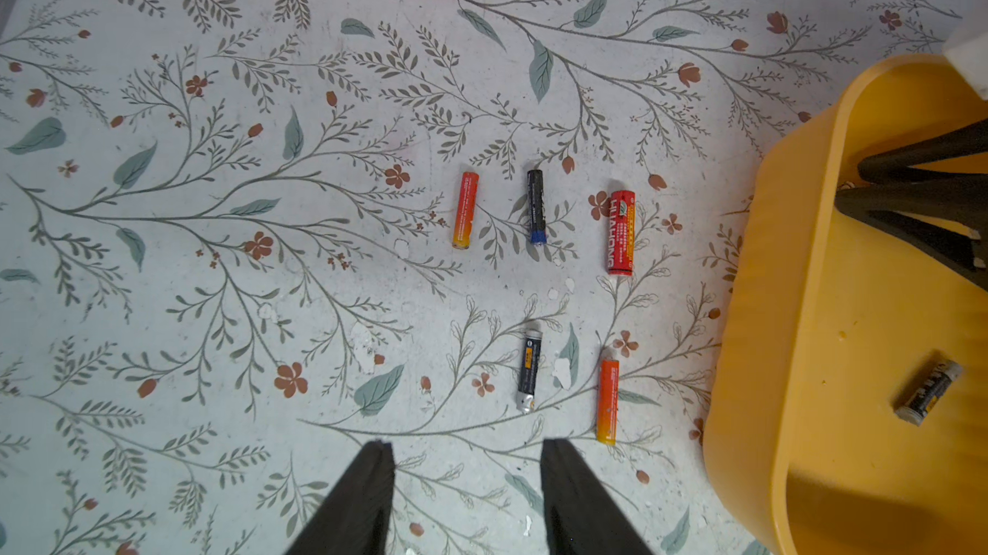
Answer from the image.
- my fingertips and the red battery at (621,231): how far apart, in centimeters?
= 16.1
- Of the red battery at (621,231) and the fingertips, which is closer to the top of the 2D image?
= the red battery at (621,231)
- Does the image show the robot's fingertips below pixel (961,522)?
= no
